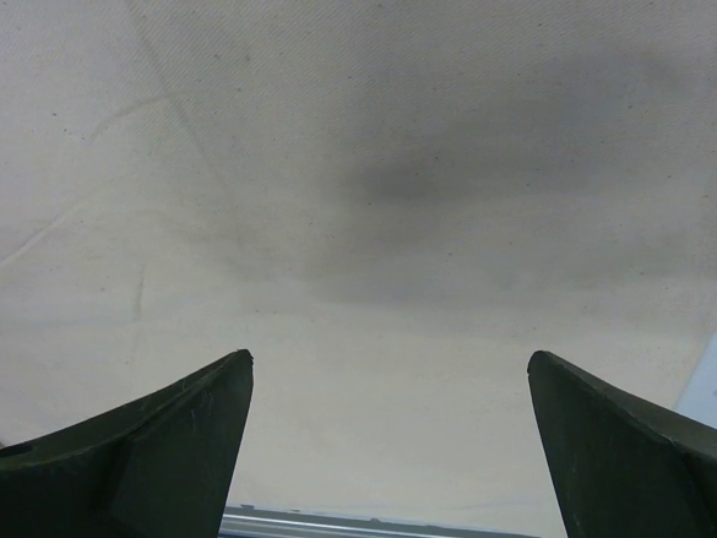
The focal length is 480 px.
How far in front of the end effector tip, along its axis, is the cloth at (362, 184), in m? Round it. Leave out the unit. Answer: 0.04
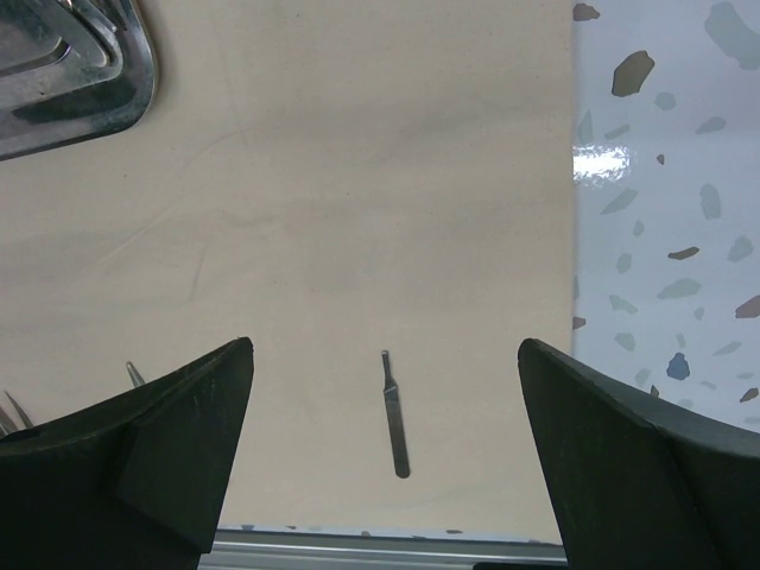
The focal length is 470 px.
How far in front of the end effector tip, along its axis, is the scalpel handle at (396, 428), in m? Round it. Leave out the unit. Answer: 0.06
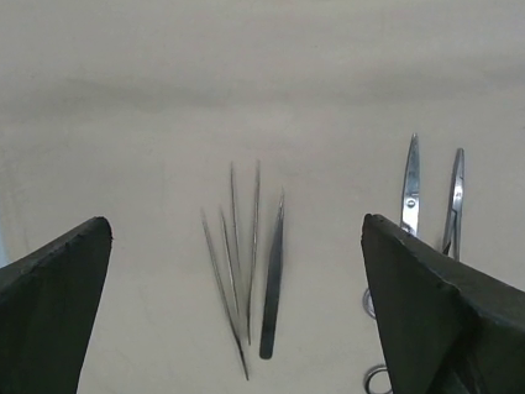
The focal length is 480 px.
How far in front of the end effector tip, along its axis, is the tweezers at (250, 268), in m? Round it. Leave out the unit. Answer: 0.08
